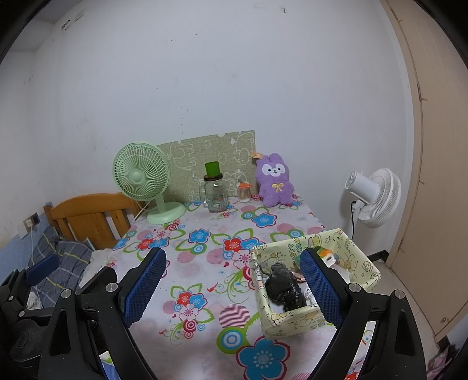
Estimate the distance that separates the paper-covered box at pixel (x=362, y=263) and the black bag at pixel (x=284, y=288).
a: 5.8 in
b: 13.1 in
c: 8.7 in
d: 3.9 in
a
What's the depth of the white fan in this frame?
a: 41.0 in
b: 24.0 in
b
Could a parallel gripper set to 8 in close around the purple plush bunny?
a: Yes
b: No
a
